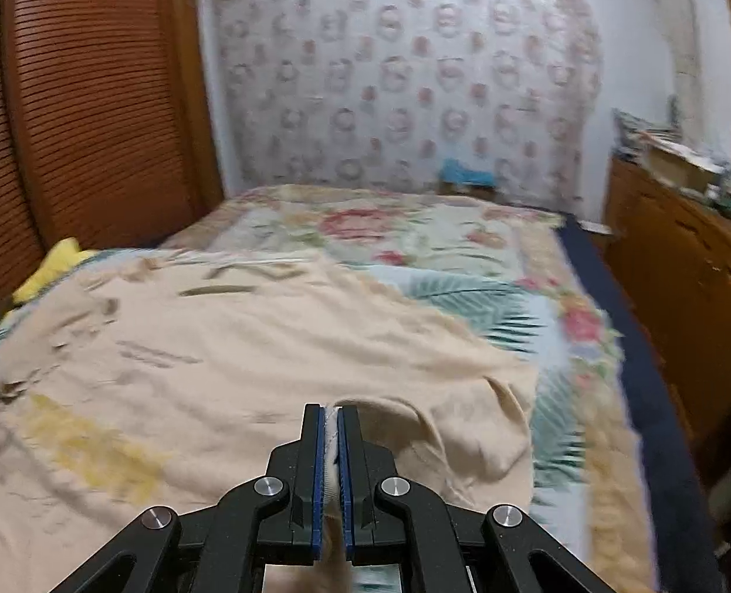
the surface at (109, 229) distance from lens: 892mm.
the surface at (103, 216) distance to camera: 864mm.
range to the surface at (450, 120): 1778mm.
which farther the surface at (217, 524) or the surface at (405, 177): The surface at (405, 177).
the surface at (307, 319) vs the surface at (493, 183) closest: The surface at (307, 319).
